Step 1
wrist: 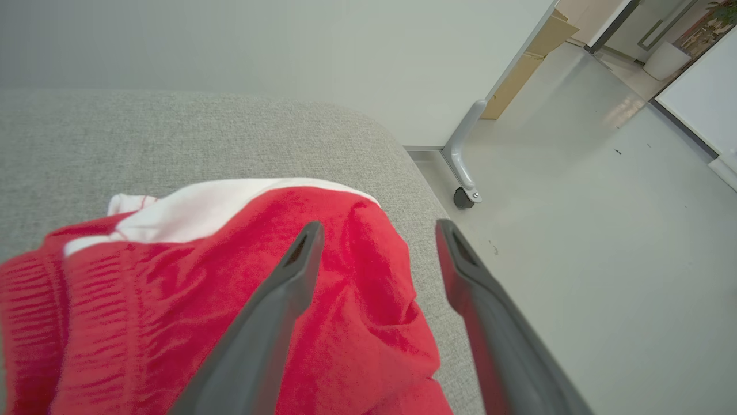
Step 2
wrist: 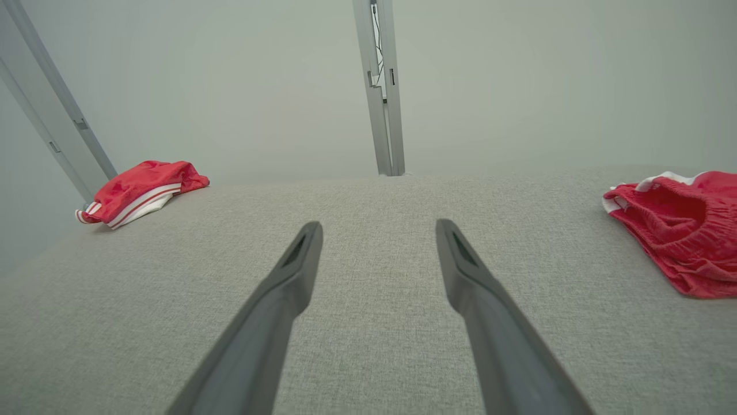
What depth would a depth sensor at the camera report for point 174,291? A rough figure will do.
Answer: 29 centimeters
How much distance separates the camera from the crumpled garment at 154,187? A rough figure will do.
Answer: 49 centimeters
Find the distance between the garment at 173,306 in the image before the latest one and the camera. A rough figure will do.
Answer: 9 centimeters
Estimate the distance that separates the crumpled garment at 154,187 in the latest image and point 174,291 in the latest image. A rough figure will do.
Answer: 30 centimeters
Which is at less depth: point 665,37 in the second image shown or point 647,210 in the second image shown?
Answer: Point 647,210 in the second image shown
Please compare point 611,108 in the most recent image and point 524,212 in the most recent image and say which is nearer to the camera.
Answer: Point 524,212 in the most recent image
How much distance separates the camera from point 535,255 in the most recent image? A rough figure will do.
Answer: 26 centimeters
